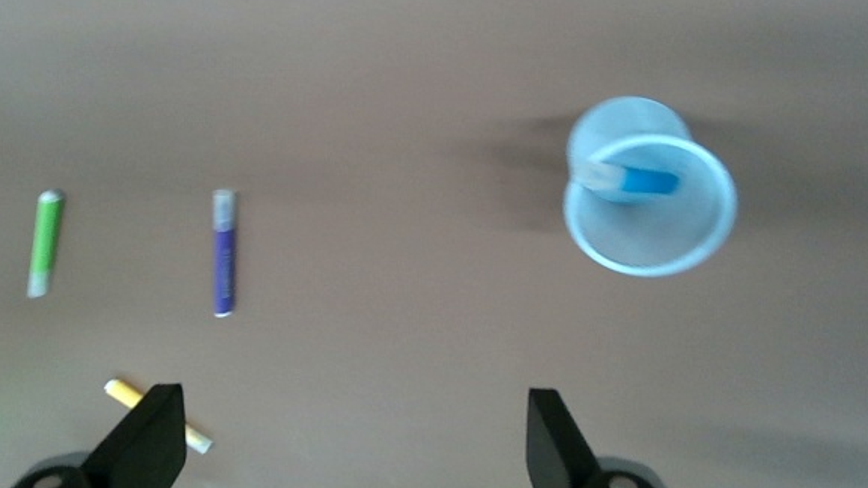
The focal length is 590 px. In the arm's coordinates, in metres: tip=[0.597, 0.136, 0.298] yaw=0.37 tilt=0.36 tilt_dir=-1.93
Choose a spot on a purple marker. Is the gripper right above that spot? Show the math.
Purple marker: at (223, 199)
Spot straight below the gripper: (478, 122)
Gap right in the picture ≈ -0.218 m
Gap up in the picture ≈ -0.080 m
Picture right, in the arm's axes = (cos(yaw), sin(yaw)) = (cos(0.37), sin(0.37)) = (0.932, 0.362)
Picture up, in the arm's axes = (-sin(yaw), cos(yaw)) = (-0.362, 0.932)
Move = gap right * picture right + gap up * picture up = -0.218 * (0.932, 0.362) + (-0.080) * (-0.362, 0.932) = (-0.174, -0.153) m
Goal = tip + move = (0.597, 0.136) + (-0.174, -0.153) = (0.423, -0.017) m
Distance to move = sqrt((-0.174)^2 + (-0.153)^2) = 0.232 m
Lined up (within 0.02 m)? 0.232 >= 0.02, so no
